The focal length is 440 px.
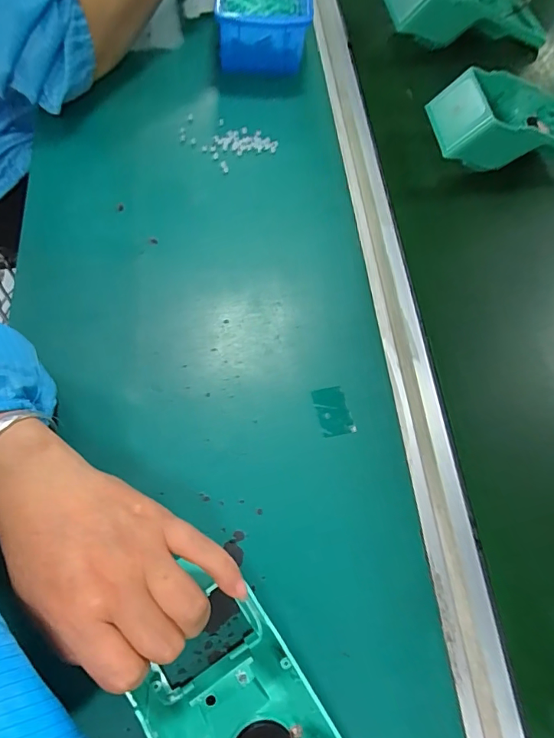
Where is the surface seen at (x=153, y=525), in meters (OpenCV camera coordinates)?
(-0.065, 0.082, 0.217)

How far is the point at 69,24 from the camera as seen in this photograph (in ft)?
1.381

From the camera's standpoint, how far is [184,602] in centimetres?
19.7

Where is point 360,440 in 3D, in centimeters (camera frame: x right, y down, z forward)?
(6.0, 5.6, 33.5)

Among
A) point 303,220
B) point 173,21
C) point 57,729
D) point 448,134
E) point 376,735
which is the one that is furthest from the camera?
point 173,21

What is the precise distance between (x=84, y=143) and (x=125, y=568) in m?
0.434

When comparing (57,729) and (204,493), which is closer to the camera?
(57,729)

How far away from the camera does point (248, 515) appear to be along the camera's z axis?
297 millimetres

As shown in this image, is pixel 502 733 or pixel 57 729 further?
pixel 502 733

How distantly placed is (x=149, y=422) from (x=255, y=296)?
0.139 m

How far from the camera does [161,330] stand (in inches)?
14.61

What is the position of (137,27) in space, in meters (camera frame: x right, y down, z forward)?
(-0.149, -0.350, 0.501)

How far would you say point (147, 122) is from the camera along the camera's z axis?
492mm

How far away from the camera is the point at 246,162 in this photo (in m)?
0.474

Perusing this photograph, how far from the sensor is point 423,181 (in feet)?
1.595

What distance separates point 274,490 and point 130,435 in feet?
0.369

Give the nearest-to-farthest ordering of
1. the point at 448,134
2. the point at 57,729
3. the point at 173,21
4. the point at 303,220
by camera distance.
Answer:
the point at 57,729
the point at 303,220
the point at 448,134
the point at 173,21

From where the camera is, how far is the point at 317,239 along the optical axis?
415 mm

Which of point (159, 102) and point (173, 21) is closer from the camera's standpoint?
point (159, 102)

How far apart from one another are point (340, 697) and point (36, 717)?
18.0 centimetres

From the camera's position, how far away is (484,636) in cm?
28.0

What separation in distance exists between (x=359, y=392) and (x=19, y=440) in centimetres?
24.0

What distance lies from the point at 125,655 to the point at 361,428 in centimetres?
22.1
